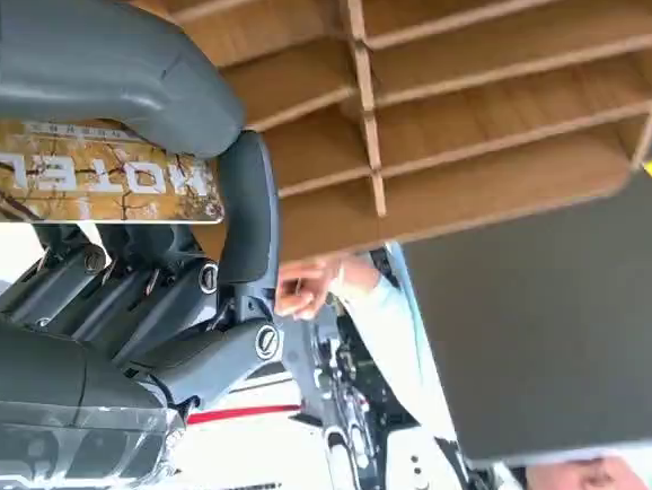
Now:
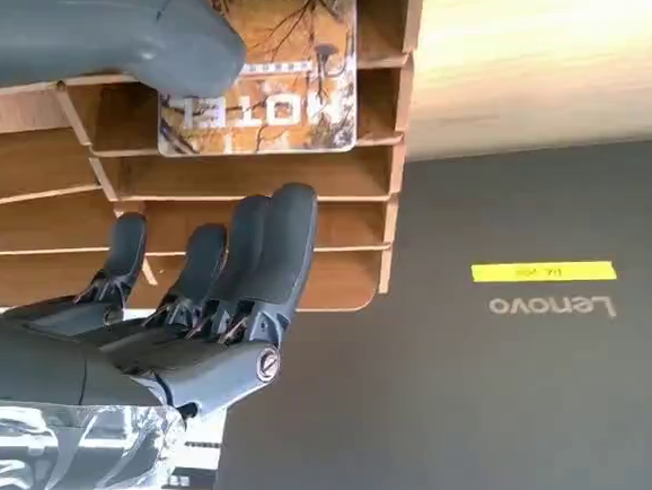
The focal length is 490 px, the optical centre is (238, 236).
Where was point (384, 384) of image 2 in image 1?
[603, 295]
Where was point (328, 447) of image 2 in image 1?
[572, 370]
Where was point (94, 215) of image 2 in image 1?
[310, 148]
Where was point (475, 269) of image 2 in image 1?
[648, 166]
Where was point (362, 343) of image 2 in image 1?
[558, 263]
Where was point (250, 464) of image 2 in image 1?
[490, 408]
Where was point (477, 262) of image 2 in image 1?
[647, 160]
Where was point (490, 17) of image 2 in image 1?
out of view
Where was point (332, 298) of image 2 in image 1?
[584, 184]
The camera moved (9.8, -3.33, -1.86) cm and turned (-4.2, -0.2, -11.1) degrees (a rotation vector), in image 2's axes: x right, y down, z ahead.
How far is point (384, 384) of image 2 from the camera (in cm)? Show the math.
Match in image 1: (603, 295)
Lens distortion: small
Without the rotation = (603, 295) rotated by (4.2, 0.2, 11.1) degrees = (587, 328)
Parallax in x = 587 - 384 = 203 px
Pixels from centre = 587 - 238 = 349 px
Depth = (focal length × move right - pixels from centre × move ahead) / parallax = (490 × 9.8 - 349 × (-1.86)) / 203 = (4802 - (-649.14)) / 203 = 5451.14 / 203 = 26.9 cm
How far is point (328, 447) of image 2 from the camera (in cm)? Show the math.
Match in image 1: (572, 370)
Lens distortion: small
Without the rotation = (572, 370) rotated by (4.2, 0.2, 11.1) degrees = (539, 393)
Parallax in x = 539 - 328 = 211 px
Pixels from centre = 539 - 238 = 301 px
Depth = (focal length × move right - pixels from centre × move ahead) / parallax = (490 × 9.8 - 301 × (-1.86)) / 211 = (4802 - (-559.86)) / 211 = 5361.86 / 211 = 25.4 cm
